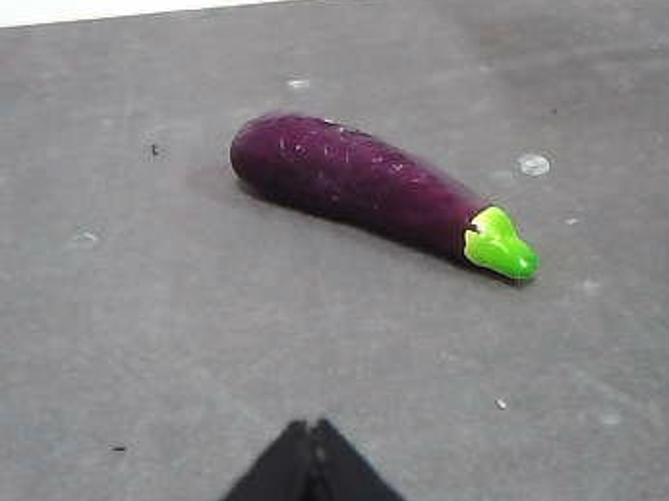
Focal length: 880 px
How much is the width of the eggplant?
0.039 m.

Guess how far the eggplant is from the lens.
0.388 m.

